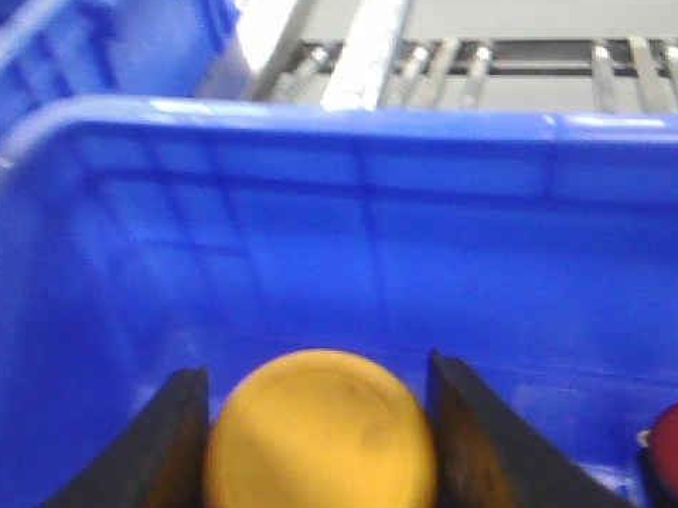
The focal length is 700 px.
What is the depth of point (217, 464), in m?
0.107
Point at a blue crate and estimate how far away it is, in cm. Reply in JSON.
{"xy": [140, 238], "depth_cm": 34.7}
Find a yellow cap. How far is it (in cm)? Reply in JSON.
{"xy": [323, 467], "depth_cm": 10.7}
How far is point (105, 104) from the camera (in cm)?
30.0
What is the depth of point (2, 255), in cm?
27.7
